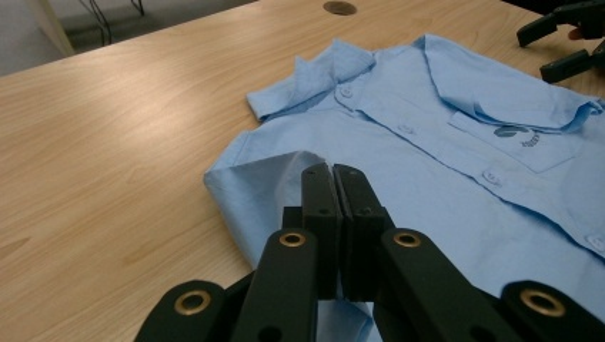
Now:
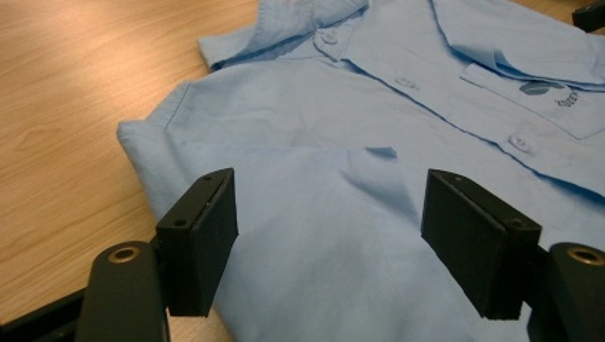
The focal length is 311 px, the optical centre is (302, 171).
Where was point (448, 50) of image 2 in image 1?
[439, 100]
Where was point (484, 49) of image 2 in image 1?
[465, 100]
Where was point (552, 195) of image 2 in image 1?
[513, 216]
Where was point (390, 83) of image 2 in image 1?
[393, 129]
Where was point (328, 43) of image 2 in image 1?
[346, 96]
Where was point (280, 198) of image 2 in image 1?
hidden
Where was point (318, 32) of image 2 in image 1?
[338, 87]
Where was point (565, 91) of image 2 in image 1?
[529, 134]
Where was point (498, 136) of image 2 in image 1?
[475, 171]
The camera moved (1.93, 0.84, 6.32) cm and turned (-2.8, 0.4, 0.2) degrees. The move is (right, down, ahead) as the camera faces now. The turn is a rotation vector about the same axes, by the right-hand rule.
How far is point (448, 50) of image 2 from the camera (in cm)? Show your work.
Match in image 1: (439, 100)
Lens distortion: small
Without the rotation = (439, 100) rotated by (2.8, -0.4, -0.2) degrees = (438, 84)
Disparity in y = 84 - 50 = 34 px
Pixels from centre = 84 - 171 = -87 px
Depth = (focal length · move down - pixels from centre · move ahead) / disparity = (311 · 0.84 - (-87) · 6.32) / 34 = (261.24 - (-549.84)) / 34 = 811.08 / 34 = 23.9 cm
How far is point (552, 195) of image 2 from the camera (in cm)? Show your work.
Match in image 1: (513, 216)
Lens distortion: small
Without the rotation = (513, 216) rotated by (2.8, -0.4, -0.2) degrees = (509, 200)
Disparity in x = 509 - 552 = -43 px
Pixels from centre = 509 - 302 = 207 px
Depth = (focal length · move right - pixels from centre · move ahead) / disparity = (311 · 1.93 - 207 · 6.32) / (-43) = (600.23 - 1308.24) / (-43) = -708.01 / (-43) = 16.5 cm
